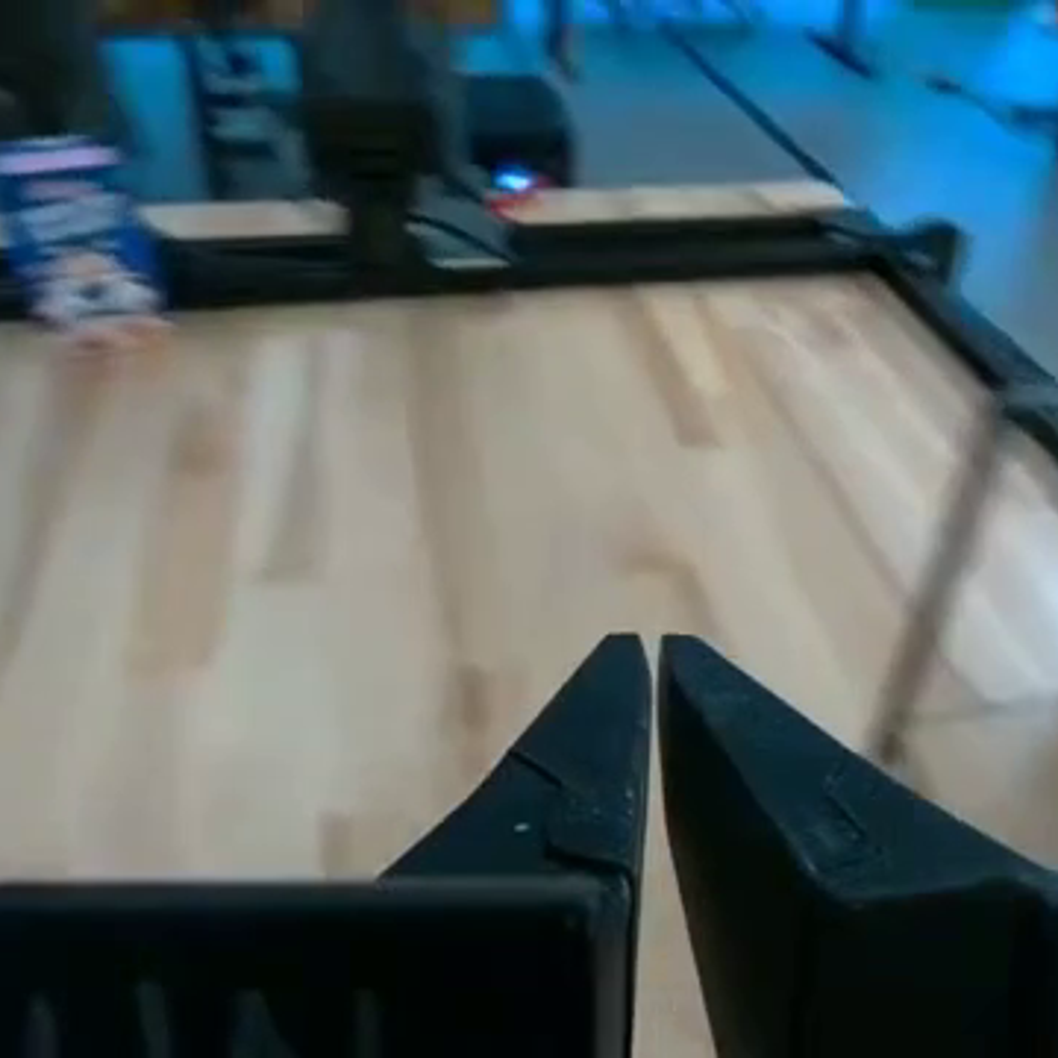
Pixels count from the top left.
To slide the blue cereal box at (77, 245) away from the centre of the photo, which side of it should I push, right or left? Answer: right
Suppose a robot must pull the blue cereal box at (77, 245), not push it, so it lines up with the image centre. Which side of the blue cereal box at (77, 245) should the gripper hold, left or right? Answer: right
